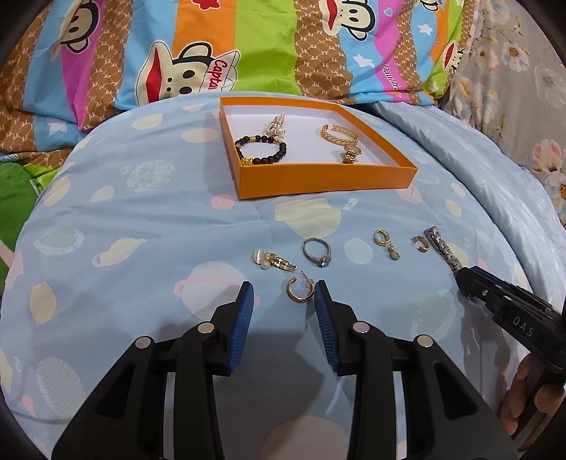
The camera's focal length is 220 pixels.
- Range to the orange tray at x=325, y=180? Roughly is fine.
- 0.19 metres.
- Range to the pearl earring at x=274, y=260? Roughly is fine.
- 0.14 metres.
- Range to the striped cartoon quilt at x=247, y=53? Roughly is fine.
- 0.34 metres.
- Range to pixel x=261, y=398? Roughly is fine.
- 0.09 metres.
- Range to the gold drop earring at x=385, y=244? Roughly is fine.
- 0.17 metres.
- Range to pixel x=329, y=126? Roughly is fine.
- 0.32 metres.
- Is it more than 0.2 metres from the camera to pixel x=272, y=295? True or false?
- False.
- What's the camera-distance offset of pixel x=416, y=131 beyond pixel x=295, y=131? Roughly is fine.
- 0.09 metres.
